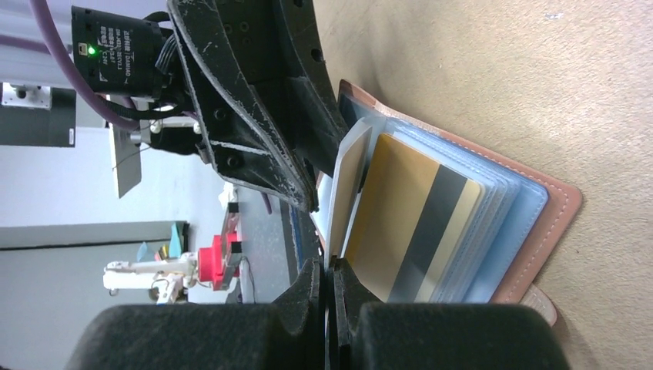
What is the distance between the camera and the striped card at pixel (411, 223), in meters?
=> 0.146 m
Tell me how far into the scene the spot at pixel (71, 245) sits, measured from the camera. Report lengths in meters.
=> 2.757 m
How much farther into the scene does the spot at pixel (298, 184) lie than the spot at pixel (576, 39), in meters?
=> 0.046 m
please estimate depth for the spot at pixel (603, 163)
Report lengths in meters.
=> 0.108 m
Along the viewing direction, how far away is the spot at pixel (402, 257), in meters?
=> 0.152 m
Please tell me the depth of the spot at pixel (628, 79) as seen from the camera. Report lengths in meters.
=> 0.101 m
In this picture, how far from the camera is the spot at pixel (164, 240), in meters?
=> 2.980 m
